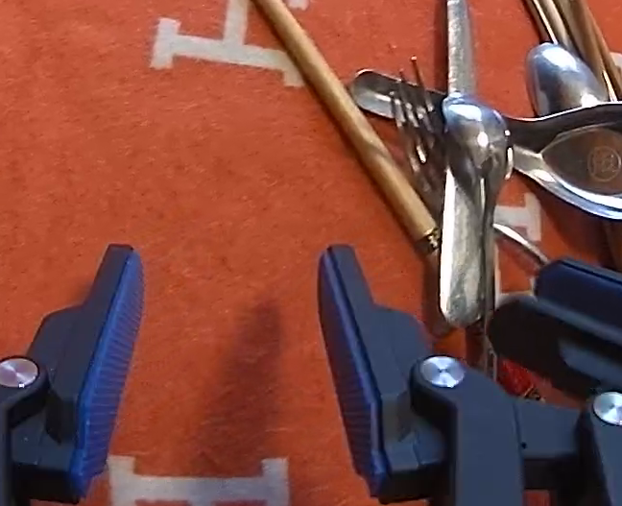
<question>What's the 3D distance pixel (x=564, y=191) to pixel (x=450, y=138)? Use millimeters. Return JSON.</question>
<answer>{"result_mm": 48}</answer>
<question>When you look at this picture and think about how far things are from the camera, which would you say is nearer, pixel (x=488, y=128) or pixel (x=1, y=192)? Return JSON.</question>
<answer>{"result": "pixel (x=1, y=192)"}</answer>
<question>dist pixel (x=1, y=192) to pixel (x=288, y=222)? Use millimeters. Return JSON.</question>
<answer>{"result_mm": 76}</answer>
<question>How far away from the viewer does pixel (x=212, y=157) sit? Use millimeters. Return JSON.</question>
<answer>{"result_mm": 156}</answer>
